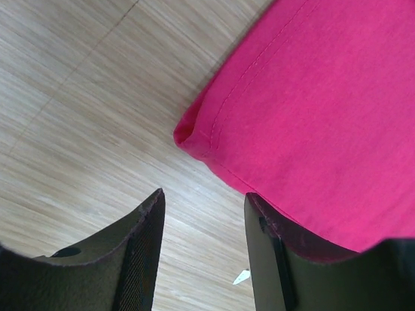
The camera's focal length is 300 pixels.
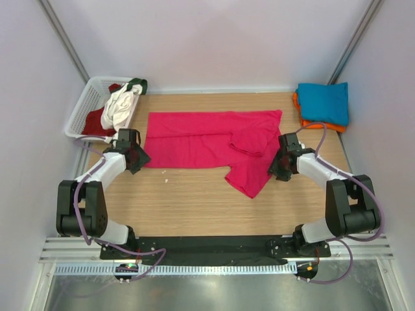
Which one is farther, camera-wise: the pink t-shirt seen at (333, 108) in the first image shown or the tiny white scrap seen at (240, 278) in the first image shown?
tiny white scrap

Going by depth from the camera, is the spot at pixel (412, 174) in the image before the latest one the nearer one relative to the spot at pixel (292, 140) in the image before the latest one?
No

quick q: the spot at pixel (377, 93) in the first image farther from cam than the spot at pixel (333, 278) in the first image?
Yes

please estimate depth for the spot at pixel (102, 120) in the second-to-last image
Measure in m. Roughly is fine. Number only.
0.16

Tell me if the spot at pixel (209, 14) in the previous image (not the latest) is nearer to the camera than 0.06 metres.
No

